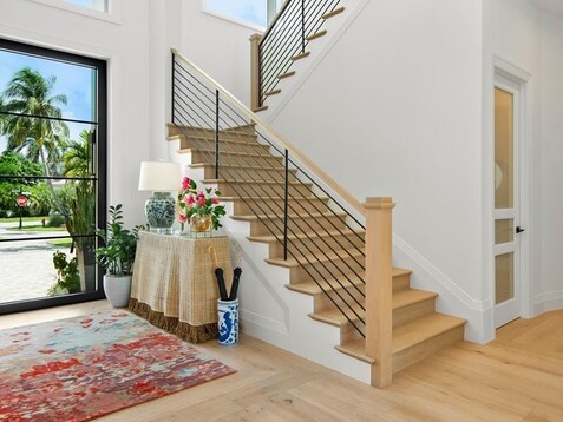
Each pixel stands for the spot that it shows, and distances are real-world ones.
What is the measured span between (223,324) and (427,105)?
2427mm

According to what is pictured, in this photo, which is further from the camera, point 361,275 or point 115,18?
point 115,18

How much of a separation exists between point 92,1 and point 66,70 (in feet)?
2.74

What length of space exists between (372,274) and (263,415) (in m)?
0.98

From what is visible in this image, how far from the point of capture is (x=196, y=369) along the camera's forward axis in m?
2.88

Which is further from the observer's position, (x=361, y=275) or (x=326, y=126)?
(x=326, y=126)

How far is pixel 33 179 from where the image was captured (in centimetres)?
443

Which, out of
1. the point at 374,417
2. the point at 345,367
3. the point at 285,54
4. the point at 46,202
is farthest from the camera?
the point at 285,54

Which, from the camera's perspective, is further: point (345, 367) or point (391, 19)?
point (391, 19)

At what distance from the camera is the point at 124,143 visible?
192 inches

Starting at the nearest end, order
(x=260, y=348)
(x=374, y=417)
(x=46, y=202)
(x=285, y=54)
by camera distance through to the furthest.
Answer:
(x=374, y=417) < (x=260, y=348) < (x=46, y=202) < (x=285, y=54)

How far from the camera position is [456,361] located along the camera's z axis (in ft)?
9.73

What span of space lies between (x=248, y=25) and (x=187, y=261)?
412 centimetres

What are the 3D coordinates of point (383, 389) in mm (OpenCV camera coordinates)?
(600, 1050, 2560)

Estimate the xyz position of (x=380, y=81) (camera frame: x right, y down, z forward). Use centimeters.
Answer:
(92, -120, 394)

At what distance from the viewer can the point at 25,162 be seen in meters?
4.38

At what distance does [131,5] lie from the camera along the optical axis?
495cm

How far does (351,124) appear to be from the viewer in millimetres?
4220

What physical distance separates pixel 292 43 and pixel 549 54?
2.91 meters

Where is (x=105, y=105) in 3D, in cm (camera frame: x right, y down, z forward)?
(-194, -117, 485)

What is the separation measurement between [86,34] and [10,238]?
2217 mm

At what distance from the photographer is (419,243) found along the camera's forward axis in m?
3.71

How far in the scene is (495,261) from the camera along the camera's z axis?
3.55 meters
